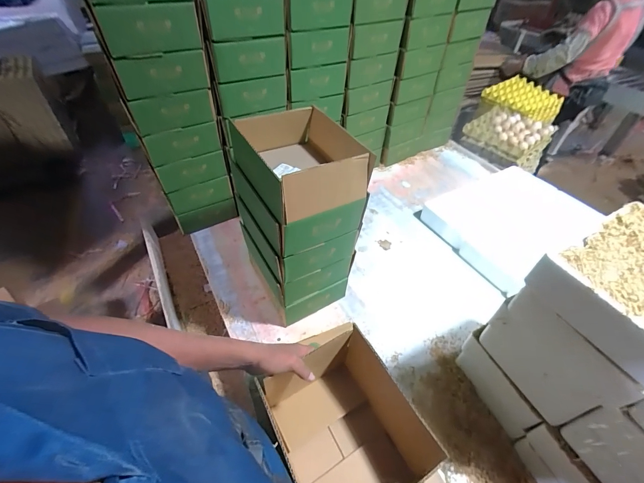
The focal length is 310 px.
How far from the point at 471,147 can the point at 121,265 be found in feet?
6.445

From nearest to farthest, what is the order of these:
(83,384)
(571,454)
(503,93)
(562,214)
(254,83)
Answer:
(83,384) < (571,454) < (254,83) < (562,214) < (503,93)

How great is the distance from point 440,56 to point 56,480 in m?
1.335

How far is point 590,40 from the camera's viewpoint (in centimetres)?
160.6

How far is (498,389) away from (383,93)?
944 mm

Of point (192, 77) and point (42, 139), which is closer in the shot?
point (192, 77)

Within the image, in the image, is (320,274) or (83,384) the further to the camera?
(320,274)

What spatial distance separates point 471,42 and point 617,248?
1.026 meters

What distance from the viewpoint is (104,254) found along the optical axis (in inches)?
73.40

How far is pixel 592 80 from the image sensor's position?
5.576 feet

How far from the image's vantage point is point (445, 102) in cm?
125.0

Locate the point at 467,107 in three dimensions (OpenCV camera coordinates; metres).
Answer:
(0.903, -0.832, 1.944)

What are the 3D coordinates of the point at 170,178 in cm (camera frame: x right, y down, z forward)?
(-41.1, -17.1, 84.4)

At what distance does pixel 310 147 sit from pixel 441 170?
759 millimetres

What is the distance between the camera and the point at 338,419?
2.016 ft

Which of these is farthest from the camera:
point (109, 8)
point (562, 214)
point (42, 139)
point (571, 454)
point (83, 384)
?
point (42, 139)

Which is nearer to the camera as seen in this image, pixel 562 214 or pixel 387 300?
pixel 387 300

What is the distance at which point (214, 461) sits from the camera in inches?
9.69

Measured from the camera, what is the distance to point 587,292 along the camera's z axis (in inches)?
15.58

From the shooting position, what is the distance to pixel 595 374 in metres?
0.432

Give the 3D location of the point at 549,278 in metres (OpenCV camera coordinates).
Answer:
(0.316, 0.051, 0.434)

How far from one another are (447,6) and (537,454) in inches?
47.97

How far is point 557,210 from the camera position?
1.028 metres
